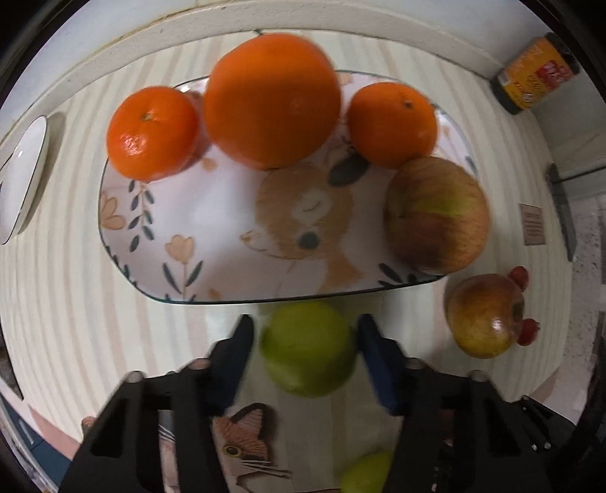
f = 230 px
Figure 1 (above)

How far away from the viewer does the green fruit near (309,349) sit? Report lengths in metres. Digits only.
0.099
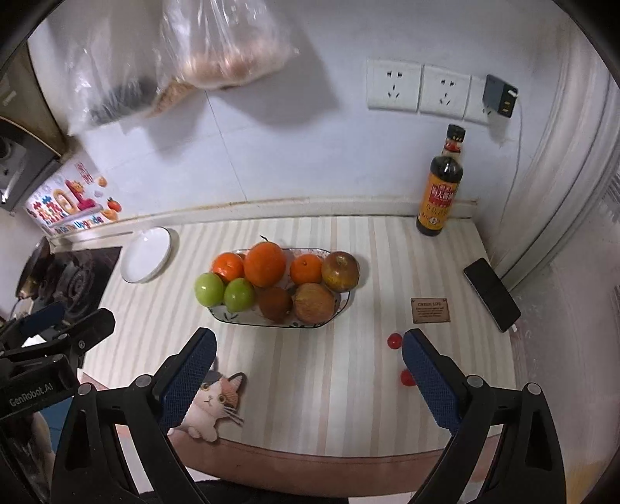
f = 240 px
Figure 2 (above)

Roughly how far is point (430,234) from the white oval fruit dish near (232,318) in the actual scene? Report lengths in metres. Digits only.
0.433
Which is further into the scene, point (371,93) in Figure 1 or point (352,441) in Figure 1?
point (352,441) in Figure 1
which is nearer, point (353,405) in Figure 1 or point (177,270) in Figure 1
point (177,270) in Figure 1
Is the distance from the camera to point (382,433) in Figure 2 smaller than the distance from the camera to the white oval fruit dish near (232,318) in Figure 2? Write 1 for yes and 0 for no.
1
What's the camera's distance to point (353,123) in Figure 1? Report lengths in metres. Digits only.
0.120
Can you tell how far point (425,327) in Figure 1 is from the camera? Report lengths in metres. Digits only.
0.155
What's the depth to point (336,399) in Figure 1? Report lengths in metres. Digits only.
0.147
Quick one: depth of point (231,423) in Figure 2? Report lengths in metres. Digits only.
0.305
